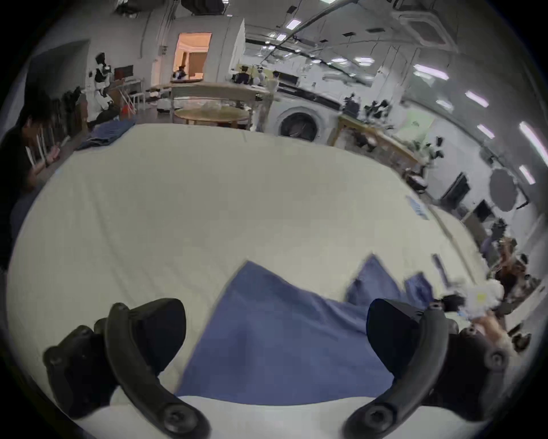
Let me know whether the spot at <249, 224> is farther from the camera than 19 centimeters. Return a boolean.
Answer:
true
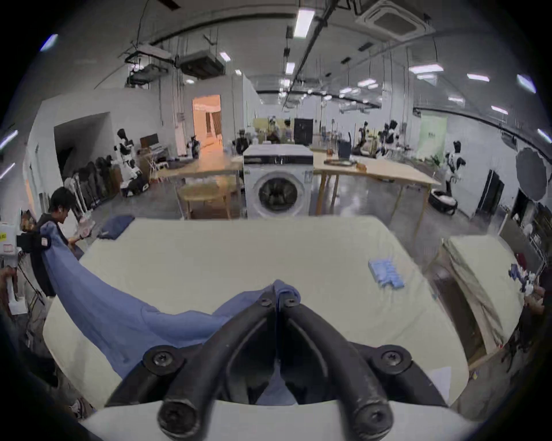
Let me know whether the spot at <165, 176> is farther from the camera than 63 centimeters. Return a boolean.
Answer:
true
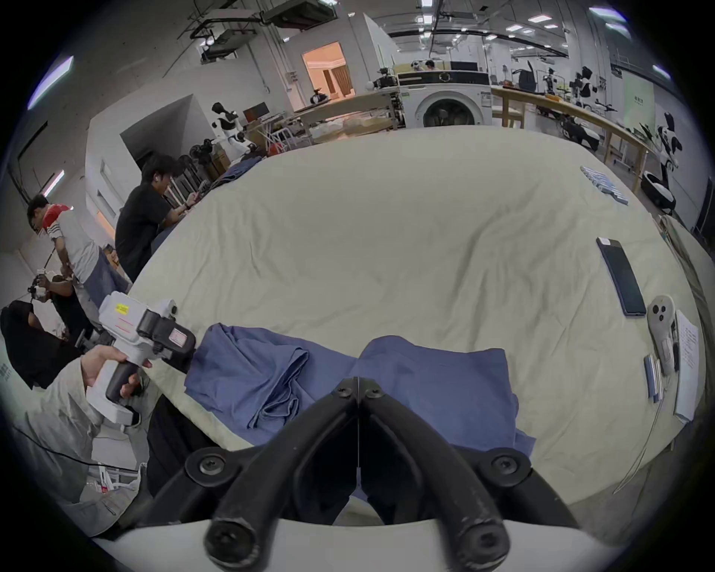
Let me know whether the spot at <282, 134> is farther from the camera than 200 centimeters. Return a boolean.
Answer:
true
